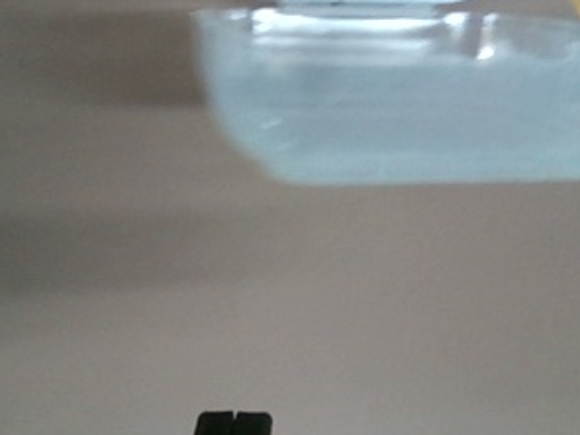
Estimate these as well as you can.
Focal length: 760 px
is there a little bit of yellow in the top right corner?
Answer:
yes, there's a small bit of yellow in that corner.
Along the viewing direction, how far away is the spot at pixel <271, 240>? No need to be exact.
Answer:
Approximately 31 cm
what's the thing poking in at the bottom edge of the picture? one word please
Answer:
gripper
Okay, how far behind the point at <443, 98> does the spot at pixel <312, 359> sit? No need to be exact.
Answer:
Approximately 16 cm
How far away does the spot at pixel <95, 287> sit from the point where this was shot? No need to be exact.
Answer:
Approximately 30 cm
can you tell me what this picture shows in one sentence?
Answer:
a shiny, pale blue see-through plastic item sits at the top over a plain greyish-beige surface, with two dark tips poking in from below.
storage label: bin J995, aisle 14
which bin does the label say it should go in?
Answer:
bin J995
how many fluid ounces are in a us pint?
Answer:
there are 16 us fluid ounces in a us pint.
